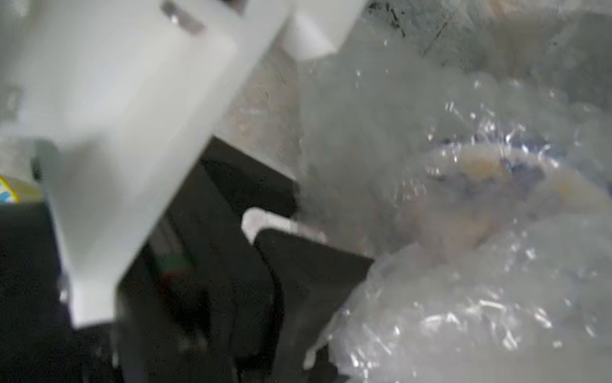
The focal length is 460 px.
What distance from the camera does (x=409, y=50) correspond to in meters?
0.187

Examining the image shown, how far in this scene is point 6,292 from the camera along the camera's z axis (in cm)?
9.9

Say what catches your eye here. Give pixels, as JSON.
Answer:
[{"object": "darker blue patterned ceramic bowl", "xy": [503, 172]}]

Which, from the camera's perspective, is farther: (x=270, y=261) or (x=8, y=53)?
(x=270, y=261)

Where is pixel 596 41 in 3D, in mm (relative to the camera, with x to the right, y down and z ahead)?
(101, -50, 149)

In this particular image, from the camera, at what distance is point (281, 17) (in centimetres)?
8.8

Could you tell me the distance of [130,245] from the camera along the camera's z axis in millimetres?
91

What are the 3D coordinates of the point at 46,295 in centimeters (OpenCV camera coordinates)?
(-4.8, 1.9, 10.1)

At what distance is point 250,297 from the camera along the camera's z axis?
0.101m

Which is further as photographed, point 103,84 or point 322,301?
point 322,301

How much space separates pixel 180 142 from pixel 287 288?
0.121ft

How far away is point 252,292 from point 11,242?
0.046 metres

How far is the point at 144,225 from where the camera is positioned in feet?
0.299

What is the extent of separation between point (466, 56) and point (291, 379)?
0.420 ft

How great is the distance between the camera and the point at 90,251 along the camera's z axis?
0.090 metres

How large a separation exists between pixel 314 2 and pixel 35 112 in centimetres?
5.0

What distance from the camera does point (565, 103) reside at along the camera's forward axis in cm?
15.2
